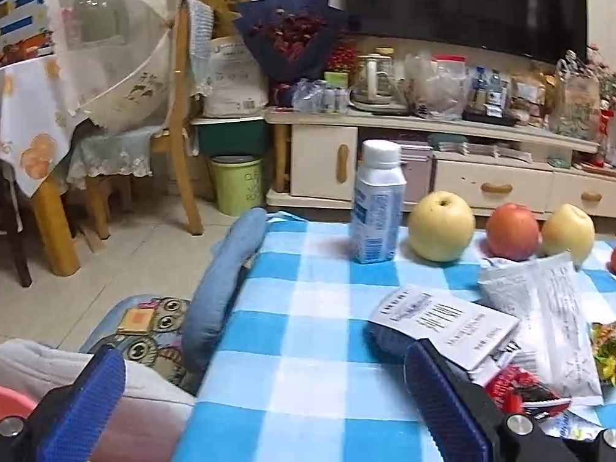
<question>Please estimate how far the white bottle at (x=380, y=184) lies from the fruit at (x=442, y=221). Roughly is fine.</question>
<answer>9 cm</answer>
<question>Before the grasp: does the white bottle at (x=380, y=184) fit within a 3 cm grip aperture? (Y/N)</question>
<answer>N</answer>
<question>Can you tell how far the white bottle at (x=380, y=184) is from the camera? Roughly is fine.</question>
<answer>37 cm</answer>
